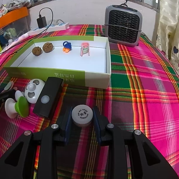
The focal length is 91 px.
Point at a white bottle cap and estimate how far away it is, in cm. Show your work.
Position in the image: (82, 115)
Edges: (76, 125), (86, 105)
Size in the image = sqrt((86 - 76)^2 + (125 - 105)^2) = 22 px
Real size ≈ 2.8 cm
Distance = focal length * real size / size in the image = 91 * 2.8 / 22 = 11.6 cm
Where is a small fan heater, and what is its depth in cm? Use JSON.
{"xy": [124, 27], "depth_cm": 20.4}
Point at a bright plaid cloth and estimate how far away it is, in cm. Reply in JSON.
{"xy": [148, 78], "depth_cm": 16.1}
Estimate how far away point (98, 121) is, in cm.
8.7
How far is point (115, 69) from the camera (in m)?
0.182
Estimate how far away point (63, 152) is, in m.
0.091
